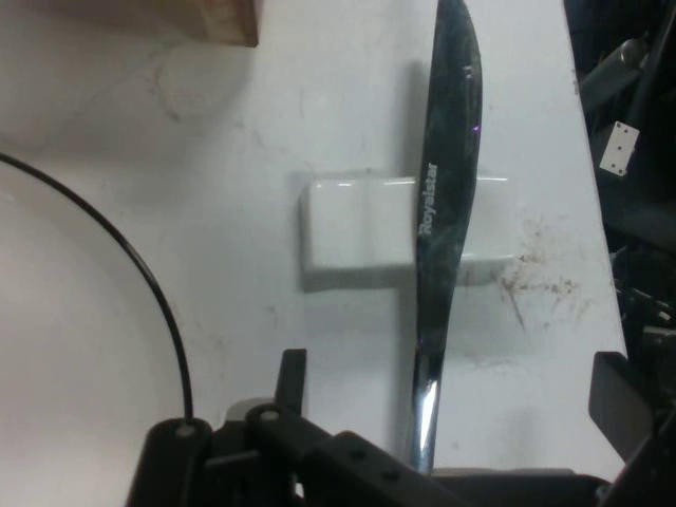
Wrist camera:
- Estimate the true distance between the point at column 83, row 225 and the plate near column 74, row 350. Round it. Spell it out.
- four centimetres
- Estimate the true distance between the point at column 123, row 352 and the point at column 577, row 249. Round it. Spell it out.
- sixteen centimetres
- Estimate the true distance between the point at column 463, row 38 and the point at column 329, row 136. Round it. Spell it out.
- six centimetres
